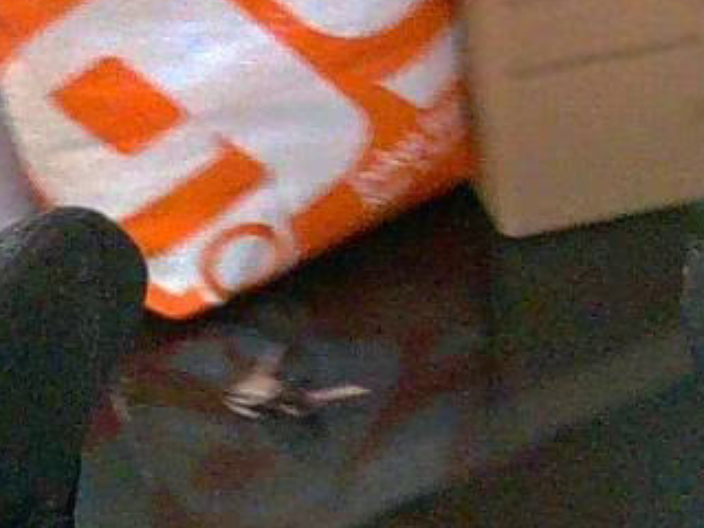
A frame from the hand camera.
In the real scene, the surface at (540, 100) and the surface at (575, 102) are separated by 22 millimeters, point to point.
The range from the camera to the surface at (526, 67) is 509 millimeters.
From the viewpoint of this photo, the surface at (416, 16) is 522 millimeters away.
From the look of it, the surface at (260, 273) is 554 millimeters from the camera.
The estimated depth of the surface at (29, 438) from the camera is 75 millimeters.
The surface at (216, 249) has a depth from the camera of 534 millimeters.
The surface at (575, 102) lies at roughly 525 millimeters from the camera.
Looking through the camera, the surface at (540, 100) is about 522 millimeters away.
